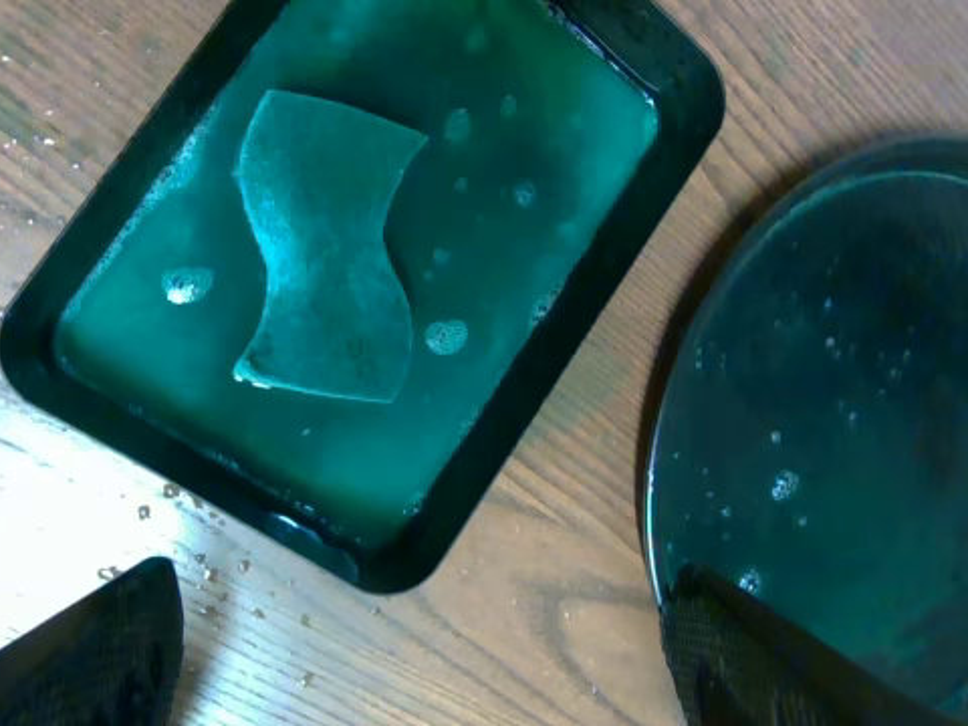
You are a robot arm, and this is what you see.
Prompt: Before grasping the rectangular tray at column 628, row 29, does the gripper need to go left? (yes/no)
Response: No

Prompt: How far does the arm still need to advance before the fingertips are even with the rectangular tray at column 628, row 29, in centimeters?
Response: 25.8 centimeters

